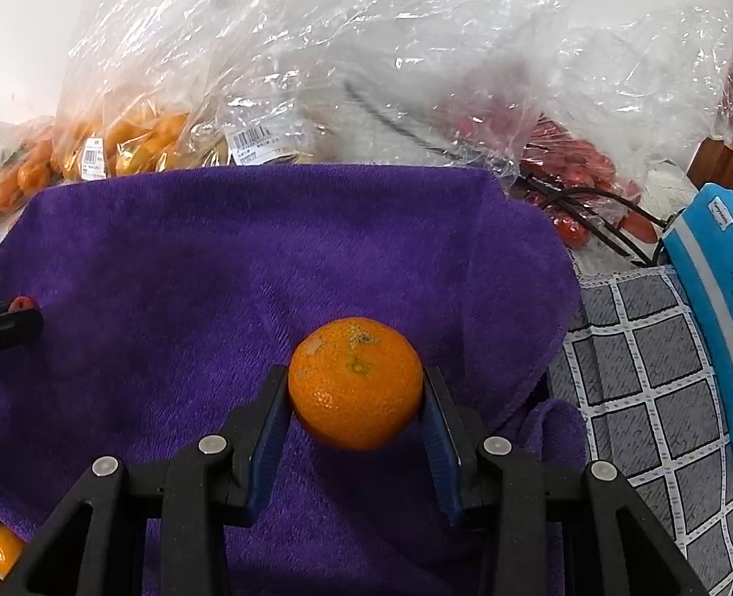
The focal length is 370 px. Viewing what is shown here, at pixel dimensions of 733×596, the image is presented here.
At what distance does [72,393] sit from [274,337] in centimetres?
11.4

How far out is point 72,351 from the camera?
151mm

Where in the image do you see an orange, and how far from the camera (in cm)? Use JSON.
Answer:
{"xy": [355, 382], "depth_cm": 9.4}

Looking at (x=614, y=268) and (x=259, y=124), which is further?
(x=259, y=124)

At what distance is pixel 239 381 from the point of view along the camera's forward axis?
147 mm

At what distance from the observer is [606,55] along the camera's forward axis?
0.663 ft

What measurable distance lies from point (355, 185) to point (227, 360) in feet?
0.35

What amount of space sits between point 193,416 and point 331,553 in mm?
79

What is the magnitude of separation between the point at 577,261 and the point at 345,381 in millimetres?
161

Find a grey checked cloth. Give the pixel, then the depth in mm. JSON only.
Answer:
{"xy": [640, 354], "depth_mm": 147}

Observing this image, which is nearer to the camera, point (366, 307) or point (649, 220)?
point (366, 307)

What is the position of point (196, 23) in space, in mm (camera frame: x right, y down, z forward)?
(-121, -197, 188)

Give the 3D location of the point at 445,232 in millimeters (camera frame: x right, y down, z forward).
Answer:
(40, -33, 180)

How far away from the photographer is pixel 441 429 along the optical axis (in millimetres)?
84

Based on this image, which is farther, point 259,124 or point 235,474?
point 259,124

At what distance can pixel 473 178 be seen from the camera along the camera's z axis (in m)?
0.17

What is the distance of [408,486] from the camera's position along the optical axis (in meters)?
0.12

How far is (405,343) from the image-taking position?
0.353 ft

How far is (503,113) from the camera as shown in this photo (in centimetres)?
17.1
